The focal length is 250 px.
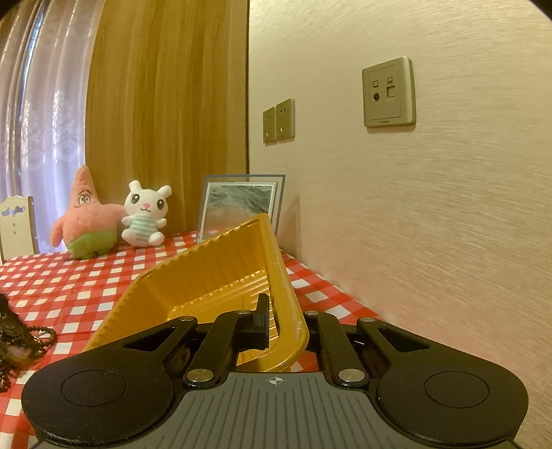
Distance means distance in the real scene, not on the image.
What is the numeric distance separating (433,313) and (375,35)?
36.3 centimetres

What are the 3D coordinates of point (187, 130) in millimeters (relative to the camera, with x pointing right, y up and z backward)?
(-262, 320, -687)

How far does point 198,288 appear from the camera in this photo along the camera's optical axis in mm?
325

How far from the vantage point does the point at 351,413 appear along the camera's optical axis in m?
0.043

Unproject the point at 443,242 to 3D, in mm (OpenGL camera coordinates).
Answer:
(178, -4, -234)

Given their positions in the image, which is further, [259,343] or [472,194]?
[472,194]

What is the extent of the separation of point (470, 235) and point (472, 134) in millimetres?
98

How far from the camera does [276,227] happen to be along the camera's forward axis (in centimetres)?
50.2

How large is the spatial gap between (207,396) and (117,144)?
78.1 cm

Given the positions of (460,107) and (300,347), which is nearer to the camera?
(300,347)

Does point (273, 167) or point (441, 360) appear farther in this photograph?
point (273, 167)

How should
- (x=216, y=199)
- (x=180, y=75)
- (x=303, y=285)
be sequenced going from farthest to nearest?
(x=180, y=75)
(x=216, y=199)
(x=303, y=285)

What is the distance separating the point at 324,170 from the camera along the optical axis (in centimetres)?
42.7

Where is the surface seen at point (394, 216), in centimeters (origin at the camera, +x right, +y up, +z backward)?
(14.8, 2.8, -29.7)

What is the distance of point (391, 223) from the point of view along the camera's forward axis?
0.304 metres

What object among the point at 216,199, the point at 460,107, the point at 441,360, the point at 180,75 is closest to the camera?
the point at 441,360

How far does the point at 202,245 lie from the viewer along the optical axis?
31.6 centimetres

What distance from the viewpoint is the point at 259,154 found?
69.9cm

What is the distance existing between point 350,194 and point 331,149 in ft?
0.286

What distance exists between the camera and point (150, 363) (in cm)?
5.8

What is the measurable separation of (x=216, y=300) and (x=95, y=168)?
61.2 cm

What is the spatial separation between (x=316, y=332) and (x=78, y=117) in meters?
1.806

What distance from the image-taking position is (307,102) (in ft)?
1.440
